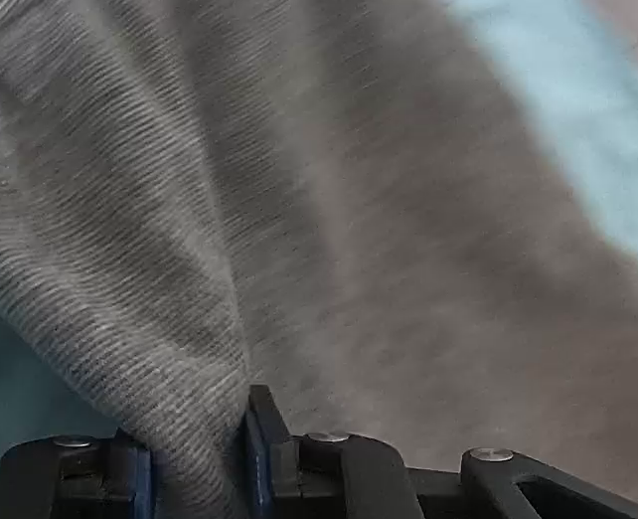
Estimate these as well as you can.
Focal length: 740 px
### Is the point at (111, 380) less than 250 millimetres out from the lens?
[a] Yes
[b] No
a

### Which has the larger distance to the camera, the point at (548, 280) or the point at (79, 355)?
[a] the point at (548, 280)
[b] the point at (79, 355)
a

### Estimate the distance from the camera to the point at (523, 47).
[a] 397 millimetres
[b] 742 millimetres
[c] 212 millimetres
a

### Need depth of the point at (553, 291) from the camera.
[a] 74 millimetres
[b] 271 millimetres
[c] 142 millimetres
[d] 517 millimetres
b

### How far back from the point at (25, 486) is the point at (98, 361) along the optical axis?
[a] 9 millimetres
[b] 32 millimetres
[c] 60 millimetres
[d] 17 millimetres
b

